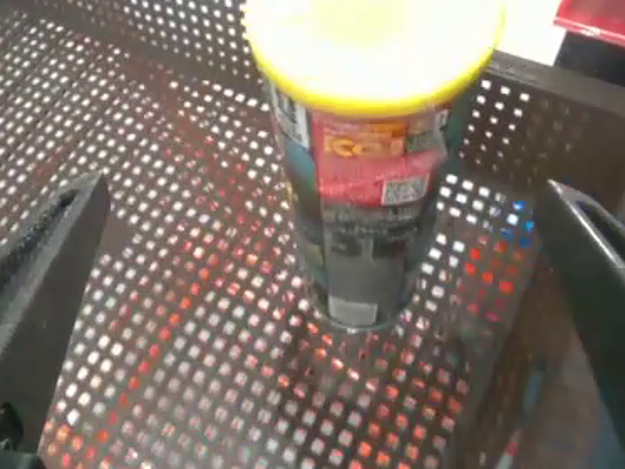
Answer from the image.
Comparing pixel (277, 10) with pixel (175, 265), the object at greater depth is pixel (175, 265).
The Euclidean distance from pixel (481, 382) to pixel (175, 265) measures 8.1in.
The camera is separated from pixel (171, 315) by 13.9in.
